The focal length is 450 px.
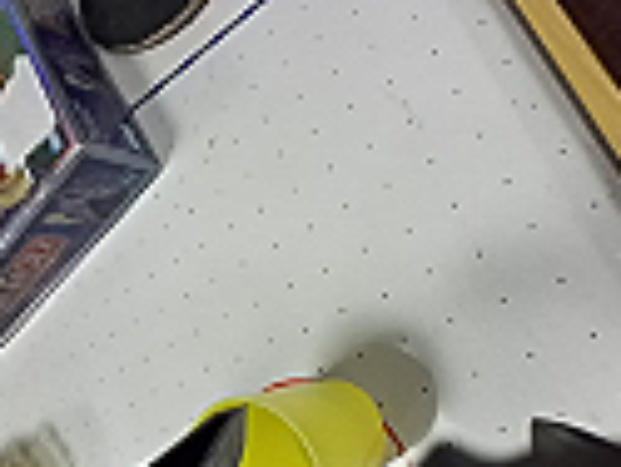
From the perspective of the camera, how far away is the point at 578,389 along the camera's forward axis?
18.5cm

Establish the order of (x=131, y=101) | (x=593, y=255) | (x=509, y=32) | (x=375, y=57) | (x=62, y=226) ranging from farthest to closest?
1. (x=131, y=101)
2. (x=62, y=226)
3. (x=375, y=57)
4. (x=509, y=32)
5. (x=593, y=255)

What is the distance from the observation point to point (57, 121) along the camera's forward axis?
0.909 feet

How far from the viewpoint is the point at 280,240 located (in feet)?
0.870

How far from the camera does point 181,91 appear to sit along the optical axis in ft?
1.041

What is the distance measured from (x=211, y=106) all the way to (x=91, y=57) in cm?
12.4

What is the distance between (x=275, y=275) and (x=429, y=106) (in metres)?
0.126

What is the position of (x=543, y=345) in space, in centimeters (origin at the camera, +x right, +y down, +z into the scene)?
(10.1, 4.8, 19.2)

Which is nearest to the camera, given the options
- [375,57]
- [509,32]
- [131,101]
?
[509,32]

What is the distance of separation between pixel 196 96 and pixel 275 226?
114 mm

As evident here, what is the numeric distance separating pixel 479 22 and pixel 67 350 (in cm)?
36.2

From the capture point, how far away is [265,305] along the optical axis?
10.49 inches

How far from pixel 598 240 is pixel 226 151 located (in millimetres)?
212

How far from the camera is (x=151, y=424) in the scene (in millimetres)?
304

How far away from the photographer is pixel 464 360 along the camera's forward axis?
0.209 meters

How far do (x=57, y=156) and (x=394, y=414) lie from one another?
0.244 metres

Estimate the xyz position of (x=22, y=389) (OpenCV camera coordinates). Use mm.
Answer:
(-240, 131, 378)

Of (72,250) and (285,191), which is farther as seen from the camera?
(72,250)

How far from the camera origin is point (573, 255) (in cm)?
18.9

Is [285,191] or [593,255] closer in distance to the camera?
[593,255]

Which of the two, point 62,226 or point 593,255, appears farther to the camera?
point 62,226

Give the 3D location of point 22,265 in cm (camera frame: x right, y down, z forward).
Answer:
(-20.3, 2.3, 32.0)

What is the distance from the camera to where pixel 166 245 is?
311 mm
